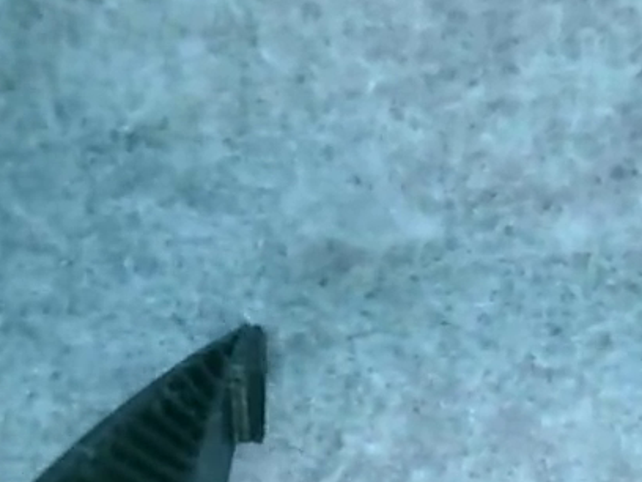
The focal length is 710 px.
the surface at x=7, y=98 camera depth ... 4.2 in
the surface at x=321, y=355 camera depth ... 4.6 in
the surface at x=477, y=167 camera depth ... 4.3 in
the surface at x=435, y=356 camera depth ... 4.6 in
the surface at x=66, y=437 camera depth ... 4.6 in
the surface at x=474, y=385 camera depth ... 4.6 in
